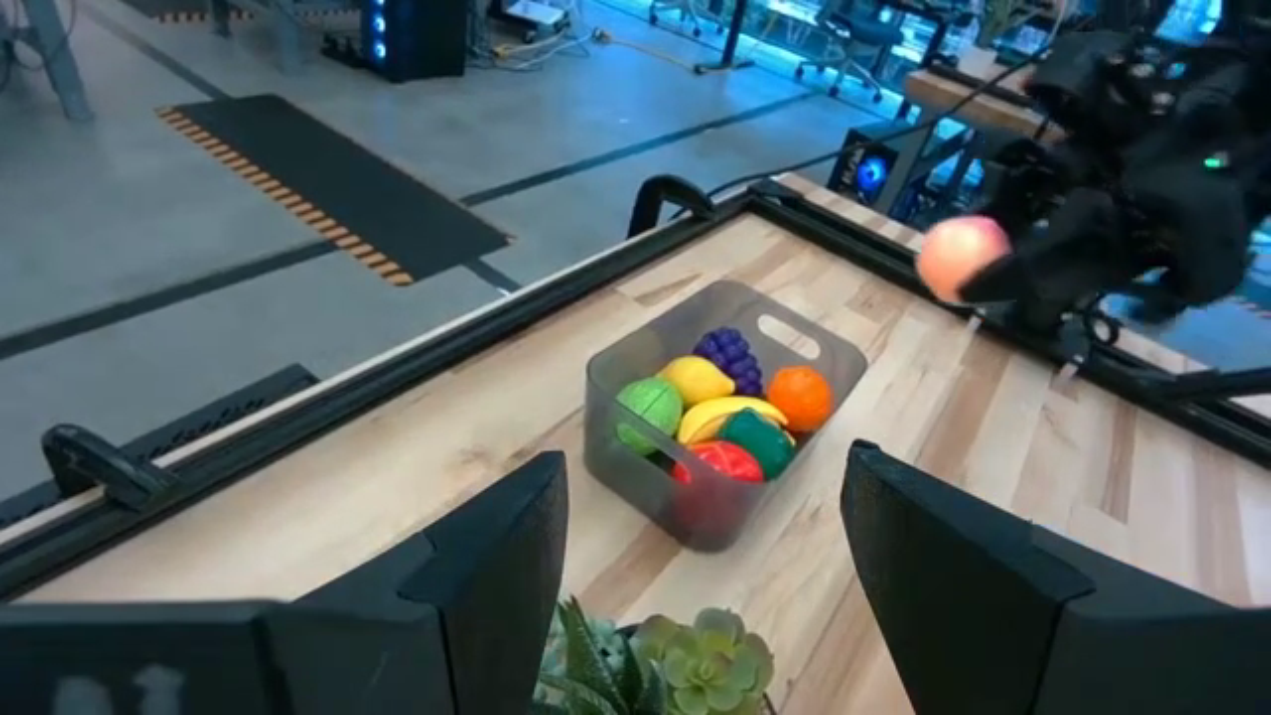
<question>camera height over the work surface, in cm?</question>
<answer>The camera is at 34.7 centimetres.</answer>
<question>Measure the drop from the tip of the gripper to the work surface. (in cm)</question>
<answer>I'd estimate 26.6 centimetres.</answer>
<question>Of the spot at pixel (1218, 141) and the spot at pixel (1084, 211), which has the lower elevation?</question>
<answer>The spot at pixel (1084, 211) is lower.</answer>
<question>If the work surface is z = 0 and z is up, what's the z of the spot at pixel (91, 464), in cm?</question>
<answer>Its height is 3.3 centimetres.</answer>
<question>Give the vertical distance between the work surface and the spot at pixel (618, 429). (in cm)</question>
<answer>It's 5.7 centimetres up.</answer>
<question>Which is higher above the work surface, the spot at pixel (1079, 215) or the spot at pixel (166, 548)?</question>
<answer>It's the spot at pixel (1079, 215).</answer>
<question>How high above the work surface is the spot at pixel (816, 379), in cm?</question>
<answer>Its height is 5.2 centimetres.</answer>
